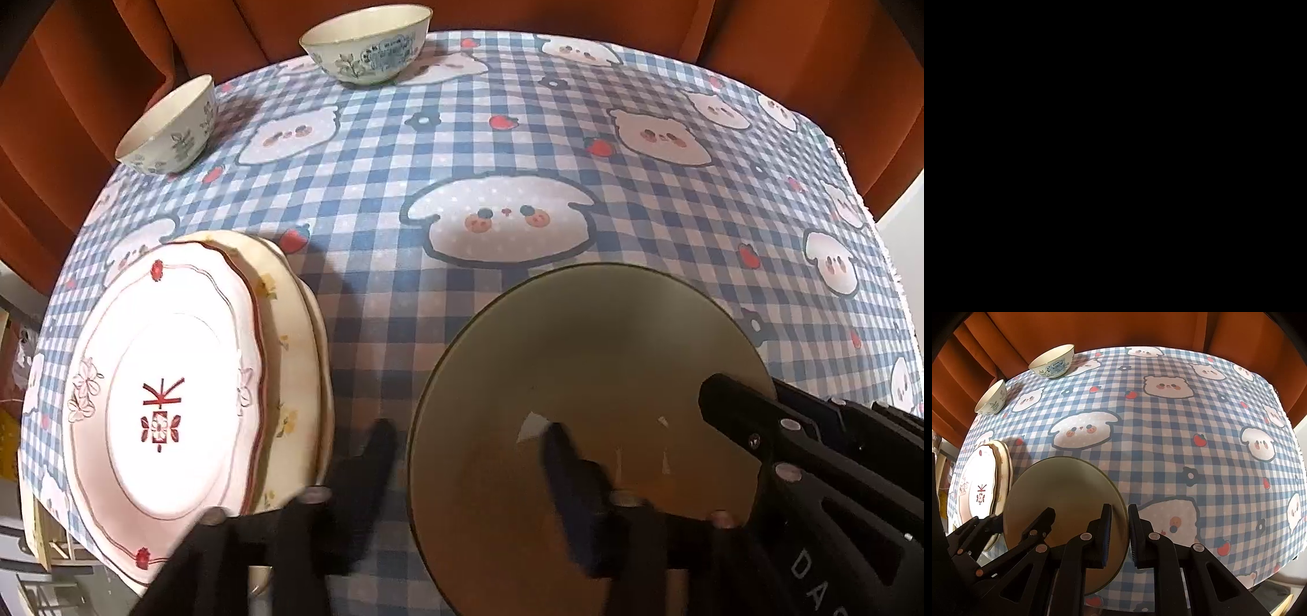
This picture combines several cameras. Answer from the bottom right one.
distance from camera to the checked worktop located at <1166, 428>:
20 centimeters
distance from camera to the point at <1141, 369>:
26 centimeters
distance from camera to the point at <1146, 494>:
17 centimeters
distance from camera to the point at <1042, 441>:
22 centimeters
